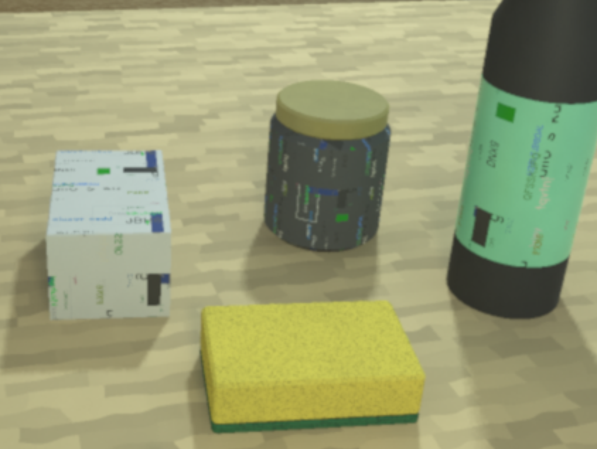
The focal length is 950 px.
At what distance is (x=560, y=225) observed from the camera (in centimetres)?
59.7

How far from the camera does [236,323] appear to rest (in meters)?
0.538

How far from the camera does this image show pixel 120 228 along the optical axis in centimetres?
56.5

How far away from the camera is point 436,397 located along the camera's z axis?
54.9 centimetres

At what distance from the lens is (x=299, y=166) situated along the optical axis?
64.8 cm

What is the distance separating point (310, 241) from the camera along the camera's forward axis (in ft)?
2.201

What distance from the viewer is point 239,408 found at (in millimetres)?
499

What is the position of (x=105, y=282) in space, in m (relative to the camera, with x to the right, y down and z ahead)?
(-0.118, 0.035, 0.575)

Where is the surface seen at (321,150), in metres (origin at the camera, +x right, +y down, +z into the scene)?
(0.015, -0.050, 0.637)

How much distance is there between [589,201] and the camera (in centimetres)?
78.7

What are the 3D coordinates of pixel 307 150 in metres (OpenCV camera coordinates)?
(0.006, -0.050, 0.640)

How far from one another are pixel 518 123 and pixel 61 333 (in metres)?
0.301

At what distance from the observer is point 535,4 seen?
54.1 centimetres
